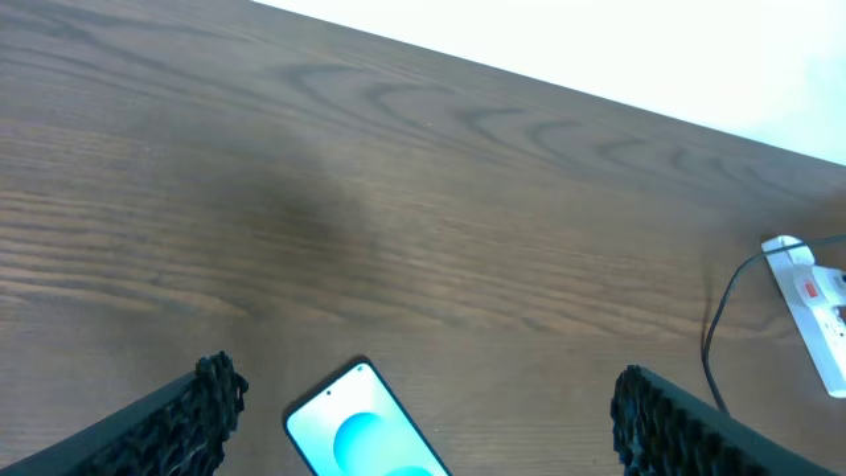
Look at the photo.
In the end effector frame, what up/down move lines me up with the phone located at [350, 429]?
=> Down 7.2 inches
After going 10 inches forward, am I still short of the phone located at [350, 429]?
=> Nope
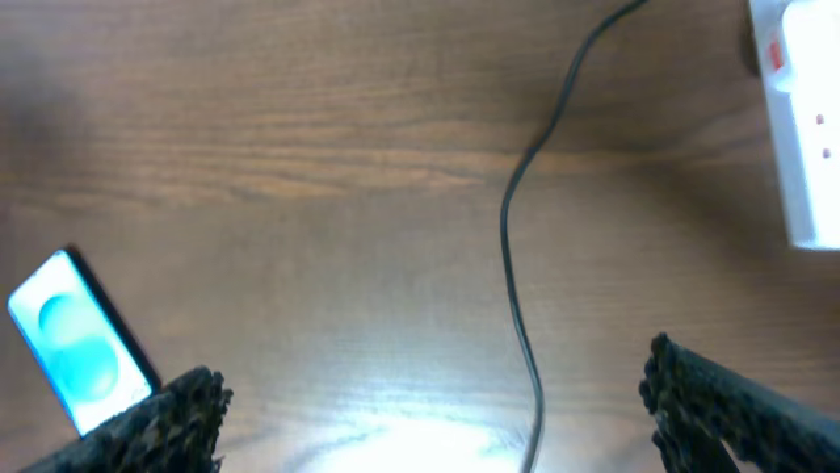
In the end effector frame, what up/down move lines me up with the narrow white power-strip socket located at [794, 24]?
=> Up 3.2 inches
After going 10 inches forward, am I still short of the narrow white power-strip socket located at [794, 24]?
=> Nope
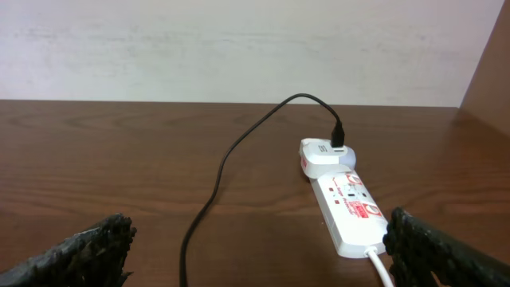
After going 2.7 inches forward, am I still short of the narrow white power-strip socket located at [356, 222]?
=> Yep
